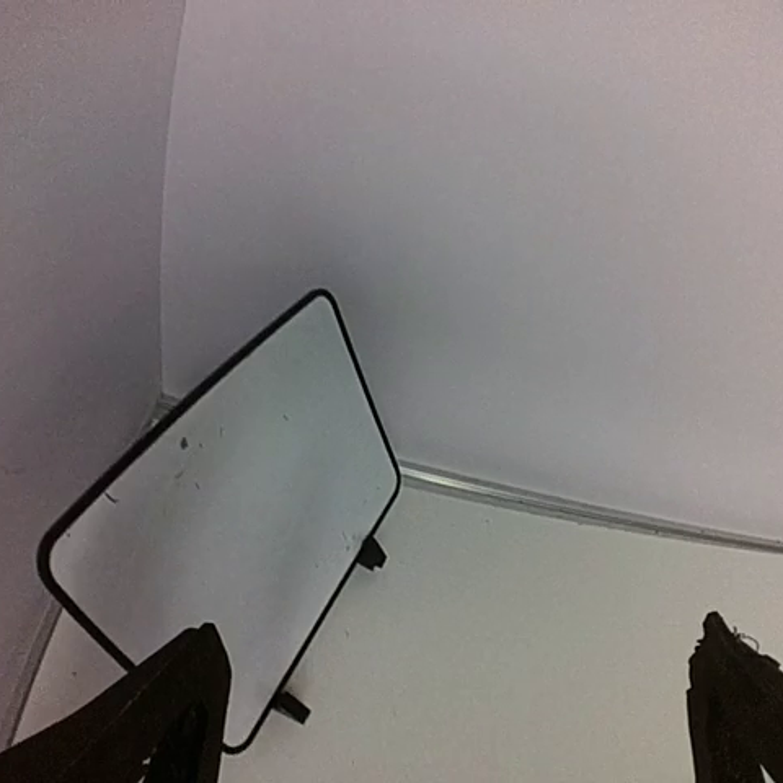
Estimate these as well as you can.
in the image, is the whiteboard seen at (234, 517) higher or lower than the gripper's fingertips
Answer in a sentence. The whiteboard seen at (234, 517) is higher in the image.
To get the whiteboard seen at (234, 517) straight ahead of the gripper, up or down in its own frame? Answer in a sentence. To aim directly at the whiteboard seen at (234, 517), the end effector must shift, in its own frame, down.
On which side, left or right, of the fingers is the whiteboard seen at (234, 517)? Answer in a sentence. Relative to the gripper, the whiteboard seen at (234, 517) is on the left.
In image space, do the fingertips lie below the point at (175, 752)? No.
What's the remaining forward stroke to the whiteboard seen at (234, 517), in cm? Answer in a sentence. In the pointing direction, the distance still to close between the jaws and the whiteboard seen at (234, 517) is 19.5 centimetres.
